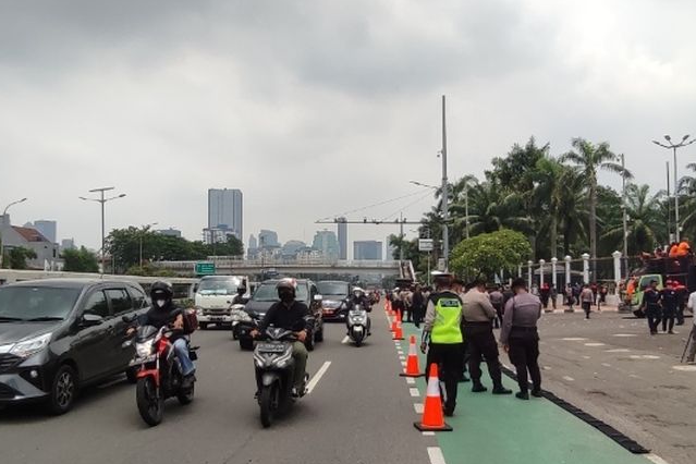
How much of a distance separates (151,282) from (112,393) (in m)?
26.3

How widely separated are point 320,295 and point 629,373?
1477 centimetres

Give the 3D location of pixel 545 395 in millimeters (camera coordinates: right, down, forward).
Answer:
(2944, 2452, 10610)

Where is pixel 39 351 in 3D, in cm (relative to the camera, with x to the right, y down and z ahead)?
(-363, 142, 860)

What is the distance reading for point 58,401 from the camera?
29.0ft

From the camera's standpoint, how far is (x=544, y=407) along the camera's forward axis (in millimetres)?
9634

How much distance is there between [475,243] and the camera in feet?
156

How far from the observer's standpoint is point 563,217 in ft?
172

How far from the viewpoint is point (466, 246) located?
159 feet

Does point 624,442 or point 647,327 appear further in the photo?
point 647,327

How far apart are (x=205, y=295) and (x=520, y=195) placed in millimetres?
33914

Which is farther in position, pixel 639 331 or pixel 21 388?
pixel 639 331

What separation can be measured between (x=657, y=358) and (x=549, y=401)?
21.4ft

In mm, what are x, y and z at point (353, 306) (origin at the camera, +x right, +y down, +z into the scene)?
(181, 2247, 21467)

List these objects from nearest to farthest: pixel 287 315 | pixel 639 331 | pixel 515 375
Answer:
pixel 287 315 < pixel 515 375 < pixel 639 331

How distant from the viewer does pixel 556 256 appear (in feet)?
176

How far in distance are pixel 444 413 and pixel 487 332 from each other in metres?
1.77

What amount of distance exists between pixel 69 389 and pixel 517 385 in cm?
674

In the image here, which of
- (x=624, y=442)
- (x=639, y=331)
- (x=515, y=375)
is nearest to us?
(x=624, y=442)

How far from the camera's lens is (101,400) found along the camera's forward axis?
10.1m

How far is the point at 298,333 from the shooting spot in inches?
354

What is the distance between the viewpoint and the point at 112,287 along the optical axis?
36.9 feet

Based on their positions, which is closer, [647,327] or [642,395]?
[642,395]
